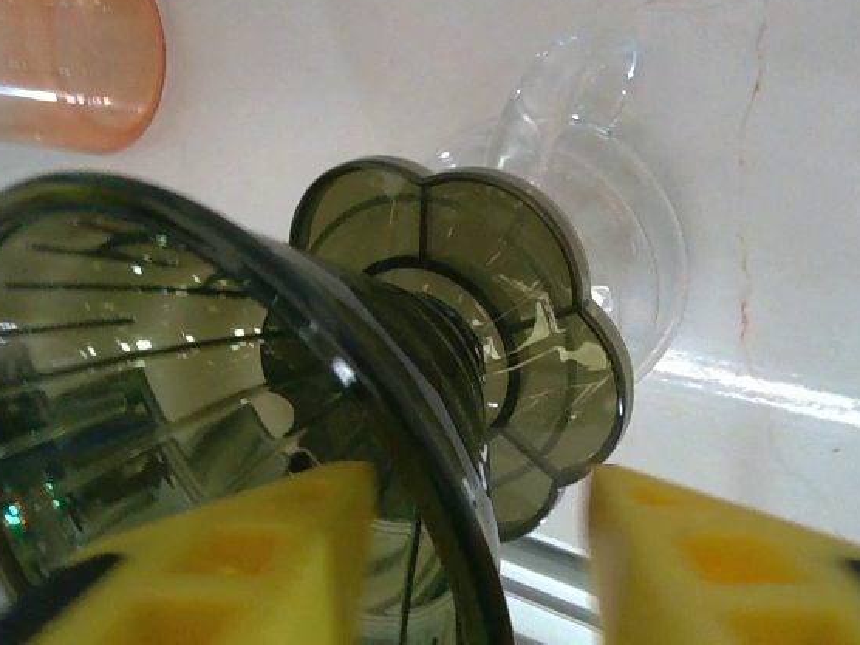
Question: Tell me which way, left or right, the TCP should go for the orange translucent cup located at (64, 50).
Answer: left

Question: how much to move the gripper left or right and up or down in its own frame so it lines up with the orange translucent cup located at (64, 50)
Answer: 8.3 inches to the left; 1.4 inches up

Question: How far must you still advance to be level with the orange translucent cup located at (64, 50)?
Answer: 9.9 inches

